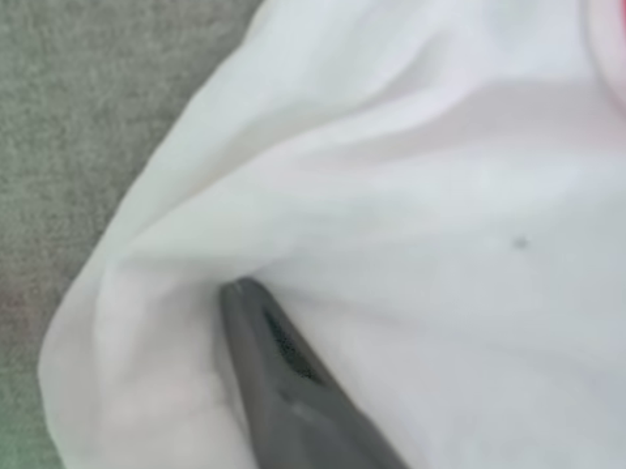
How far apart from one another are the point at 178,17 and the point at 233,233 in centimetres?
3.4

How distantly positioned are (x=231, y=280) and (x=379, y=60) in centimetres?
4.0

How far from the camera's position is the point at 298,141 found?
0.10 m

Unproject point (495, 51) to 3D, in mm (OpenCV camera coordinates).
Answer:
(27, -28, 109)

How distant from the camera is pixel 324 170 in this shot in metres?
0.10

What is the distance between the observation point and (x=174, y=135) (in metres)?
0.10

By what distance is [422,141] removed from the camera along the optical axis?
0.10 metres

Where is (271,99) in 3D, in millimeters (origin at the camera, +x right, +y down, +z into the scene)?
(-6, -21, 101)

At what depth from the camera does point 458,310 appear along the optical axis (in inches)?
4.62

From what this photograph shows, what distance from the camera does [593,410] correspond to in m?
0.13

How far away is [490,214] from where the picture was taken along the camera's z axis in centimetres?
11.2

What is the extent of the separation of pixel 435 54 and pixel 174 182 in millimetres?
43

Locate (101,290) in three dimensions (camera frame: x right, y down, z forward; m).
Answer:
(-0.032, 0.009, 0.097)

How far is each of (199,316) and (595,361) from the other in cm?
6.7

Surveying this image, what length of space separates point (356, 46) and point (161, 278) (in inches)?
1.81

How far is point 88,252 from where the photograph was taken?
0.320 ft

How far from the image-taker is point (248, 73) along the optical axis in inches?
3.86

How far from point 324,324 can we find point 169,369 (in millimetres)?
26
